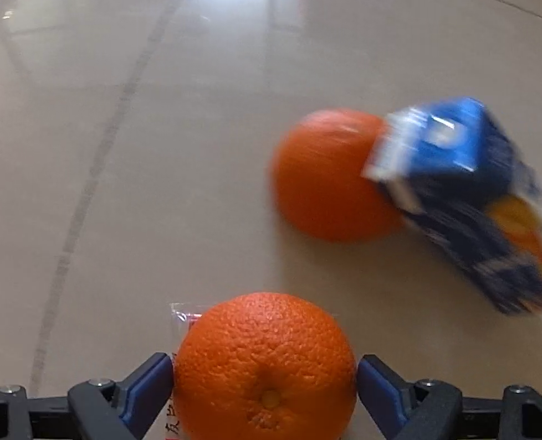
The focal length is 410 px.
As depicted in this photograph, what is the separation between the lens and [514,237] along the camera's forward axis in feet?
0.546

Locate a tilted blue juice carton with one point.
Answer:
(476, 201)

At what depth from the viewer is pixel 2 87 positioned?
28.9 centimetres

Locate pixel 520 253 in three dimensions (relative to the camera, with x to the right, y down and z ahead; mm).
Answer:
(117, 13, 169)

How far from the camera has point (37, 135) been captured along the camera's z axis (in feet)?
0.869

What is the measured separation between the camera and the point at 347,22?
30.7 cm

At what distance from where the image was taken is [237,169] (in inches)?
9.93

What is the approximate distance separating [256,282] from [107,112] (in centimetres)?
16.3

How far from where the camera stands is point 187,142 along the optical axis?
261 millimetres

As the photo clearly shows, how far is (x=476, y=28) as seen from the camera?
1.035 feet

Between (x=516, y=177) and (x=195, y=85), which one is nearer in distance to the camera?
(x=516, y=177)

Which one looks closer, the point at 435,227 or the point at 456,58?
the point at 435,227

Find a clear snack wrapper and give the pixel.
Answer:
[182, 318]

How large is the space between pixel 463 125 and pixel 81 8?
0.347 meters

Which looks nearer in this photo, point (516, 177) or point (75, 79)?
point (516, 177)

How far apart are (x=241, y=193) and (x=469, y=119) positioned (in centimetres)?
13.5

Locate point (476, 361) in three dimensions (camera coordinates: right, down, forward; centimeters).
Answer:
(11.6, 7.7, 20.2)

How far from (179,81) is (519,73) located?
0.278 metres

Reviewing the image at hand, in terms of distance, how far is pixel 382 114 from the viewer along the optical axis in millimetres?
265
